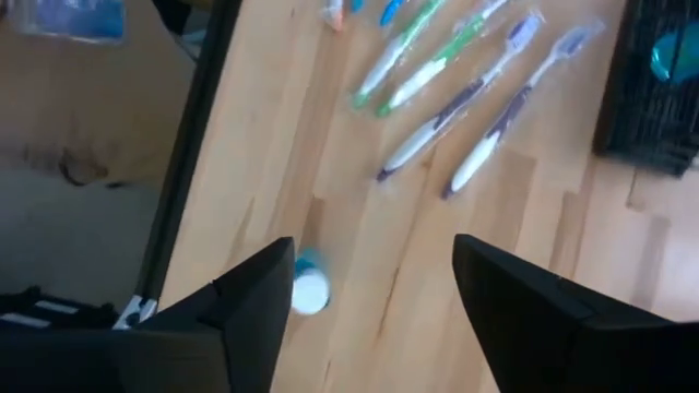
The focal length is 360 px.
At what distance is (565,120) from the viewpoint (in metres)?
0.301

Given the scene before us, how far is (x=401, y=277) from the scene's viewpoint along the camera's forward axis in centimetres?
29.8

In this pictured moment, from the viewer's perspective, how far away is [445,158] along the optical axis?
0.972 feet

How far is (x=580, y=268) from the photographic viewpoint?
304mm

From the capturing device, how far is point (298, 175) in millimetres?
291

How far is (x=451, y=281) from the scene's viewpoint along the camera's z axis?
300 millimetres

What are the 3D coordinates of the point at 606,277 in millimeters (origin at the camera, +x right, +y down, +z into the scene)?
(225, 73, 305)

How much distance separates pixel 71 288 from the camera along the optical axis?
12.03 inches

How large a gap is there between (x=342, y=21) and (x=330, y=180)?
0.131 m

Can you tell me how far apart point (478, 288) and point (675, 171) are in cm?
32.2

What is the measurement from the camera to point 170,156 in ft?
0.937

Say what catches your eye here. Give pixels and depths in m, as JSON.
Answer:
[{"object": "small blue-capped bottle", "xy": [308, 288], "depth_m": 0.202}]

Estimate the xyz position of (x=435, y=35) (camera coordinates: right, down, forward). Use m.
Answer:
(0.073, -0.132, 0.295)

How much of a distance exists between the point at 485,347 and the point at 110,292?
309 millimetres

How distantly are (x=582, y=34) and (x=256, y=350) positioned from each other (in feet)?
1.185
